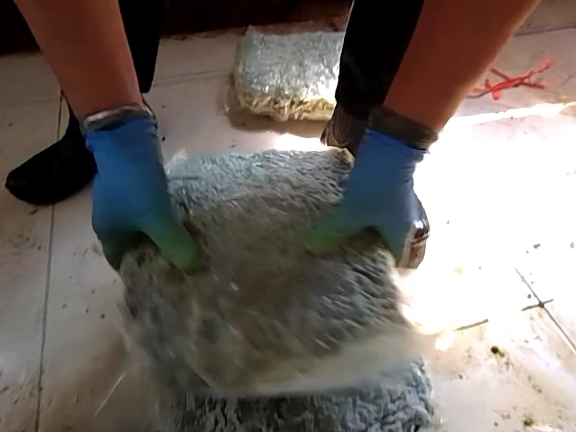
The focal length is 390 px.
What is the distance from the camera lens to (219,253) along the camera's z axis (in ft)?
1.036

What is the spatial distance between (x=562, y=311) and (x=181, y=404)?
48.0cm

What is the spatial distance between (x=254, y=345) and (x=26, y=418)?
30.7cm

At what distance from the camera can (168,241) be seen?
305mm

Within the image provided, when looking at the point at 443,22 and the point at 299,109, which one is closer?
the point at 443,22

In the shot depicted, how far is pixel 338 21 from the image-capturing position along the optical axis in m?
0.963

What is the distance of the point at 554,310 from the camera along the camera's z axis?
0.506 meters

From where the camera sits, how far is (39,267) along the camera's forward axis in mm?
512

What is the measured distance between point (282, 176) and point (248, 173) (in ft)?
0.135

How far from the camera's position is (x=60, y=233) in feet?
1.788

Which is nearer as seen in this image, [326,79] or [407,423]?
[407,423]

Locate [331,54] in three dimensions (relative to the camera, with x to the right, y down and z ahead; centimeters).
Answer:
(7.9, -29.6, 71.9)

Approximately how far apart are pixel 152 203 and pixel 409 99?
0.730 feet

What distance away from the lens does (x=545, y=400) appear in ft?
1.414

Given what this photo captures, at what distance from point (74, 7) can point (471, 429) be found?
52.1 cm

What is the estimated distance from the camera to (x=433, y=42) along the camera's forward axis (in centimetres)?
30.0

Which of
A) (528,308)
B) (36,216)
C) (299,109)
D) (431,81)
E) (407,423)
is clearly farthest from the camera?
(299,109)

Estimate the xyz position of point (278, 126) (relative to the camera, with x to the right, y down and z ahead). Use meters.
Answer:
(-0.016, -0.159, 0.695)

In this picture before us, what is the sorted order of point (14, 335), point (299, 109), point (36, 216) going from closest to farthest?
point (14, 335) → point (36, 216) → point (299, 109)

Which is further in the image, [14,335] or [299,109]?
[299,109]

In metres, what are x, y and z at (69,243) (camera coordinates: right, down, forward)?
(-0.298, 0.037, 0.534)

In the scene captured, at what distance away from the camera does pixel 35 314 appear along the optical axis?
471mm

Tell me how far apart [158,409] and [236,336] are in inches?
7.37
